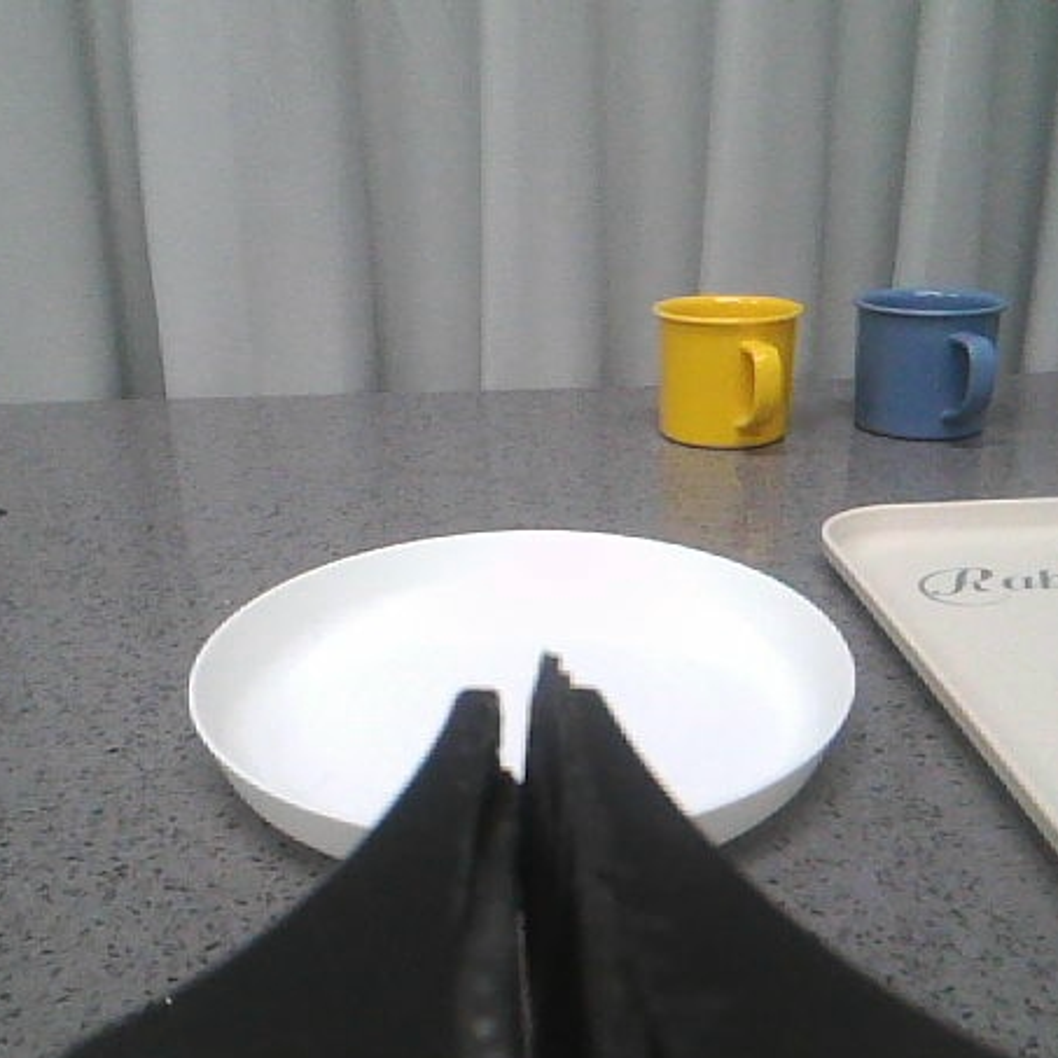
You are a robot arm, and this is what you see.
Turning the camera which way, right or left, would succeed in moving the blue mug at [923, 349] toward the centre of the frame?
right
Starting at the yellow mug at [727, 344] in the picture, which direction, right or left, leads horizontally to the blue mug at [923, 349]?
right
